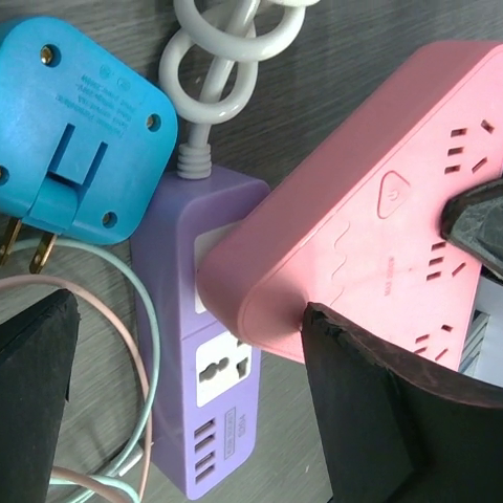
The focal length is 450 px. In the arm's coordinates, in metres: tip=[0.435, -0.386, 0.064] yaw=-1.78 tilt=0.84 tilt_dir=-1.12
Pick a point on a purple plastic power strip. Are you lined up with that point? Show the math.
Purple plastic power strip: pixel (206, 347)
Going straight down, the gripper lands at: (132, 274)
Offset right in the picture ~ 0.023 m
Offset up in the picture ~ -0.034 m
Picture right, in the arm's axes = (cos(yaw), sin(yaw)) = (cos(-1.78), sin(-1.78)) = (-0.208, -0.978)
Picture up, in the arm's axes = (-sin(yaw), cos(yaw)) = (0.978, -0.208)
Move = offset right * picture right + offset up * picture up = 0.023 * (-0.208, -0.978) + (-0.034) * (0.978, -0.208) = (-0.038, -0.015) m
Target = tip + move = (0.435, -0.386) + (-0.038, -0.015) = (0.397, -0.401) m
Distance to move = sqrt((-0.038)**2 + (-0.015)**2) = 0.041 m
Lined up (within 0.02 m)? 0.041 >= 0.02, so no
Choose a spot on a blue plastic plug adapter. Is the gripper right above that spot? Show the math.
Blue plastic plug adapter: pixel (60, 132)
Going straight down, the gripper lands at: (132, 274)
Offset right in the picture ~ -0.026 m
Offset up in the picture ~ 0.056 m
Picture right, in the arm's axes = (cos(yaw), sin(yaw)) = (cos(-1.78), sin(-1.78)) = (-0.208, -0.978)
Picture up, in the arm's axes = (-sin(yaw), cos(yaw)) = (0.978, -0.208)
Move = offset right * picture right + offset up * picture up = -0.026 * (-0.208, -0.978) + 0.056 * (0.978, -0.208) = (0.060, 0.014) m
Target = tip + move = (0.435, -0.386) + (0.060, 0.014) = (0.495, -0.372) m
Distance to move = sqrt(0.060**2 + 0.014**2) = 0.062 m
Lined up (within 0.02 m)? 0.062 >= 0.02, so no
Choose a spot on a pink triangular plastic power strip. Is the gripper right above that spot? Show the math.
Pink triangular plastic power strip: pixel (375, 231)
Going straight down, the gripper lands at: (132, 274)
Offset right in the picture ~ 0.053 m
Offset up in the picture ~ 0.023 m
Picture right, in the arm's axes = (cos(yaw), sin(yaw)) = (cos(-1.78), sin(-1.78)) = (-0.208, -0.978)
Picture up, in the arm's axes = (-sin(yaw), cos(yaw)) = (0.978, -0.208)
Move = offset right * picture right + offset up * picture up = 0.053 * (-0.208, -0.978) + 0.023 * (0.978, -0.208) = (0.011, -0.057) m
Target = tip + move = (0.435, -0.386) + (0.011, -0.057) = (0.446, -0.443) m
Distance to move = sqrt(0.011**2 + (-0.057)**2) = 0.058 m
Lined up (within 0.02 m)? 0.058 >= 0.02, so no
